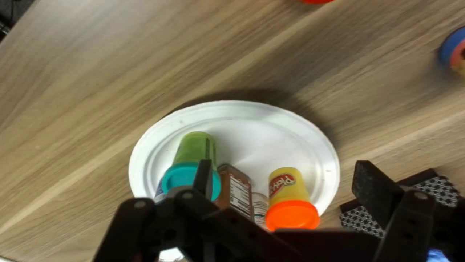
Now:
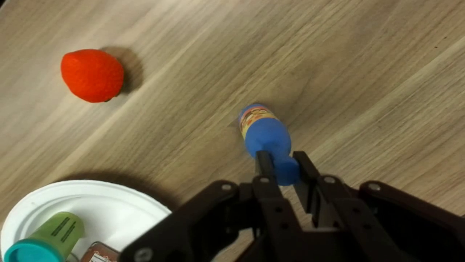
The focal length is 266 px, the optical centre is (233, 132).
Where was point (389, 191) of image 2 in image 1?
on the gripper
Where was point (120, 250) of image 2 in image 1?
[247, 174]
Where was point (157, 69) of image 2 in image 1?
out of view
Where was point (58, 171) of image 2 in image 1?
[205, 86]
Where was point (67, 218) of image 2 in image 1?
[207, 139]
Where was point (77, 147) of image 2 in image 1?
[238, 59]
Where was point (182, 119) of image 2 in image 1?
[381, 38]
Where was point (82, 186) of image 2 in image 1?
[248, 108]
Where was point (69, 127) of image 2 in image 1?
[237, 32]
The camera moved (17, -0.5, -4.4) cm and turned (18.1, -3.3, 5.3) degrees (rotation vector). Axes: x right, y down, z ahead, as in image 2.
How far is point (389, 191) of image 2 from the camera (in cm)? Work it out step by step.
In image 1: it moves with the camera, so can't triangulate
Estimated depth ≈ 11.8 cm
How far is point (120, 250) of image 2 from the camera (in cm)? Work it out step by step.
In image 1: (247, 174)
Lens distortion: small
Without the rotation = (247, 174) rotated by (-18.1, 3.3, -5.3) degrees = (273, 266)
Parallax in x = 273 - 120 = 153 px
Pixels from centre = 273 - 233 = 40 px
Depth = (focal length × move right - pixels from centre × move ahead) / parallax = (266 × 17 - 40 × (-4.4)) / 153 = (4522 - (-176)) / 153 = 4698 / 153 = 30.7 cm
